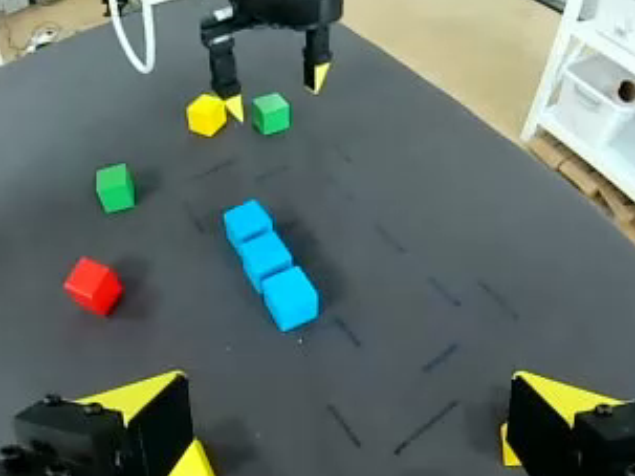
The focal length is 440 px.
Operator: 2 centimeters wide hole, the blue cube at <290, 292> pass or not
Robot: no
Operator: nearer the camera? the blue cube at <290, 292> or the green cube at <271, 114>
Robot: blue cube
